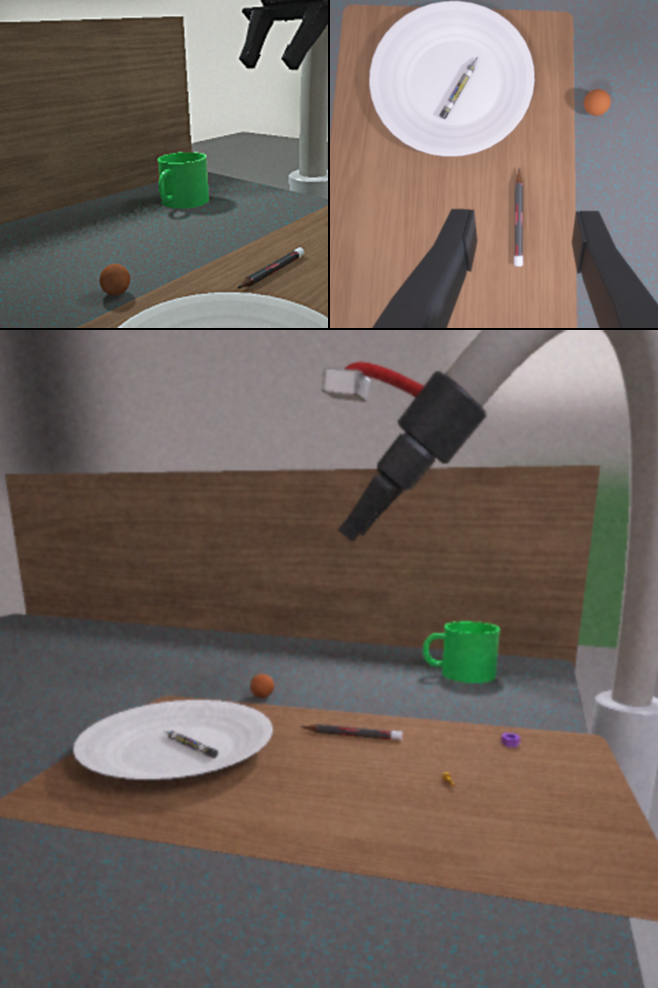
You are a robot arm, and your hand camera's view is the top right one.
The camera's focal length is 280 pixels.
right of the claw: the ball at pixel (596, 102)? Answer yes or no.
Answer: Yes
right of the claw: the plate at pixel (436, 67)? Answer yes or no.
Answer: No
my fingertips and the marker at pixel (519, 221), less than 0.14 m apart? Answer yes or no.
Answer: No
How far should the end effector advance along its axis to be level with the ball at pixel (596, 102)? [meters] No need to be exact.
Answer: 0.27 m
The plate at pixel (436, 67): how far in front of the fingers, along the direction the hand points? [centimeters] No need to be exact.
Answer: 33 cm
